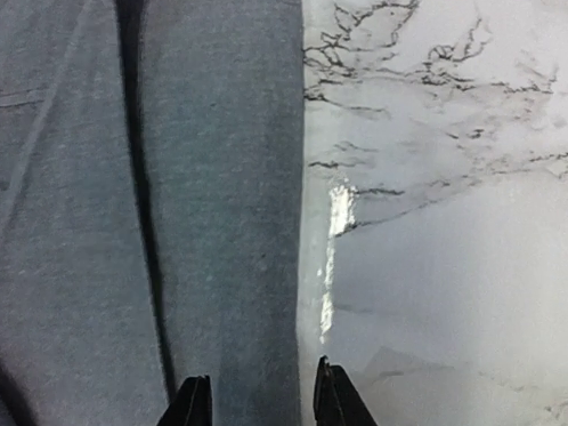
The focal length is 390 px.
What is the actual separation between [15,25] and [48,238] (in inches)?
4.39

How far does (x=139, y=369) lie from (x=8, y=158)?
0.104m

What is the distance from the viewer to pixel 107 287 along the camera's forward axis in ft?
0.399

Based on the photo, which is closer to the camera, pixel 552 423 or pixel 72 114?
pixel 552 423

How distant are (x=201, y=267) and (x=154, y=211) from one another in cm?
2.4

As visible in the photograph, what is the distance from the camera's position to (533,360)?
0.332 ft

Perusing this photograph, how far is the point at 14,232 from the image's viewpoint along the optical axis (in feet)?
0.415

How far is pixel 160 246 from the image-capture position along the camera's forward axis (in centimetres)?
12.3

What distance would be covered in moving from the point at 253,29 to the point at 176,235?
76 millimetres

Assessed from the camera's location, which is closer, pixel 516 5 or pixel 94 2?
pixel 516 5

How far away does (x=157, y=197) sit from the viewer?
0.125 metres

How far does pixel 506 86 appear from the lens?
4.39 inches

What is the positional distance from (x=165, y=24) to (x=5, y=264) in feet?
0.370

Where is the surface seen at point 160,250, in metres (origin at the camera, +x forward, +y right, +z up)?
(0.123, -0.040, -0.012)

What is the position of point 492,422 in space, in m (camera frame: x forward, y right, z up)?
(0.101, 0.067, -0.066)

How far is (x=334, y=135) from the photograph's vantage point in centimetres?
12.1

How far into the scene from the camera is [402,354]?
0.360 feet

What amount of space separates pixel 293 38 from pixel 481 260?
0.311 ft

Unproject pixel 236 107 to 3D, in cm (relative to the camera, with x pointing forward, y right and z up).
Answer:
(12.5, -1.5, 3.4)

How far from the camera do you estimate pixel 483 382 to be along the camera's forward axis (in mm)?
104

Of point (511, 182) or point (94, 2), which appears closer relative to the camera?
point (511, 182)
